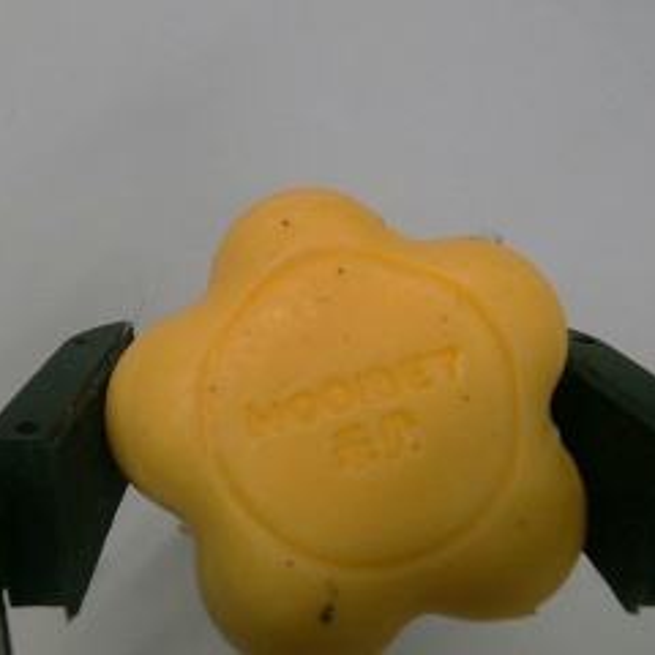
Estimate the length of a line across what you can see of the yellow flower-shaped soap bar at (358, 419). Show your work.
Real span ≈ 5.4 cm
Endpoints: (112, 444), (547, 400)
Apparent span = √((547 - 112)² + (444 - 400)²) = 437 px
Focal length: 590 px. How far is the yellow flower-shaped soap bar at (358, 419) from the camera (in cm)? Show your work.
Depth = focal length · real span / apparent span = 590 · 5.4 / 437 = 7.3 cm
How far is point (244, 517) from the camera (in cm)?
6.7
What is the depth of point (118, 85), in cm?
20.4
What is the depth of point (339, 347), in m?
0.067
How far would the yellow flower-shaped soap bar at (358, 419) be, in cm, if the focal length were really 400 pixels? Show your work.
Depth = focal length · real span / apparent span = 400 · 5.4 / 437 = 4.9 cm
